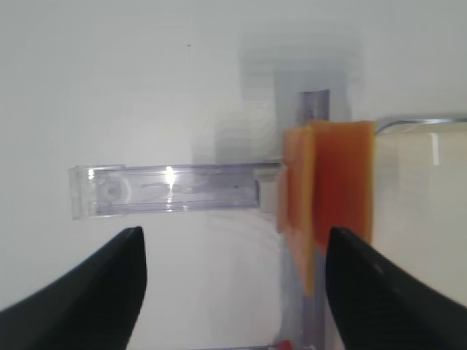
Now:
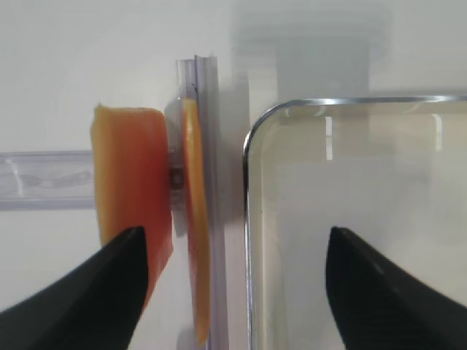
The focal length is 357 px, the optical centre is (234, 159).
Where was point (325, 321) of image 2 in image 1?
hidden
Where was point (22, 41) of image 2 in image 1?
[171, 78]
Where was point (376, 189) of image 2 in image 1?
[447, 189]
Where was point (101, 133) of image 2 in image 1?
[306, 142]
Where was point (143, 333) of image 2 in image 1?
[255, 315]
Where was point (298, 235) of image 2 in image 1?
[385, 227]
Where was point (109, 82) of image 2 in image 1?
[238, 108]
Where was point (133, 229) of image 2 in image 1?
on the gripper
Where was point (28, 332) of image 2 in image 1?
on the gripper
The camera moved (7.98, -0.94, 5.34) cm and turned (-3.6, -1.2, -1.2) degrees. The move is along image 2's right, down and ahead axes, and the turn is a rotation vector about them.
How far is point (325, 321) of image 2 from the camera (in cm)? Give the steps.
Match in image 1: hidden, so can't triangulate
Depth by eye ≈ 23.0 cm
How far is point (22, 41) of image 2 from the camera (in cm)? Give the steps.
Match in image 1: (171, 78)
Lens distortion: small
With the camera's turn undone = (171, 78) rotated by (3.6, 1.2, 1.2) degrees = (180, 53)
Disparity in x = 180 - 22 = 158 px
Pixels from centre = 180 - 234 = -54 px
Depth = (focal length · move right - pixels from centre · move ahead) / disparity = (357 · 7.98 - (-54) · 5.34) / 158 = (2848.86 - (-288.36)) / 158 = 3137.22 / 158 = 19.9 cm
